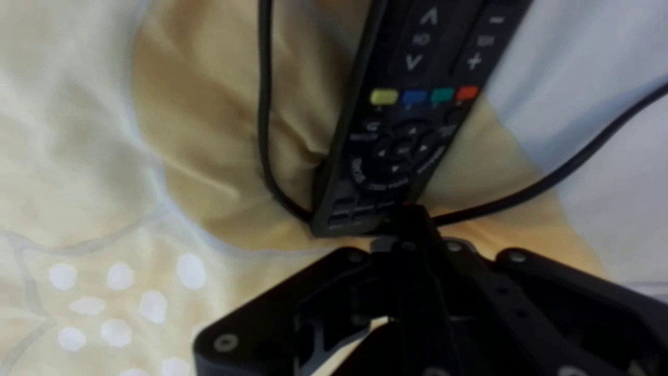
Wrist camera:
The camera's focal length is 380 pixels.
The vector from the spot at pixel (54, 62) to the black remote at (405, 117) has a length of 105 mm.
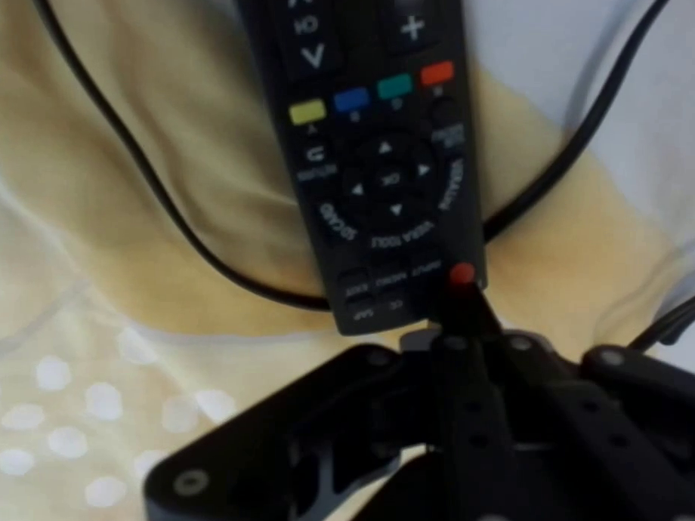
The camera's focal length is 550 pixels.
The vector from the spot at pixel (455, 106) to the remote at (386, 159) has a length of 21 mm.
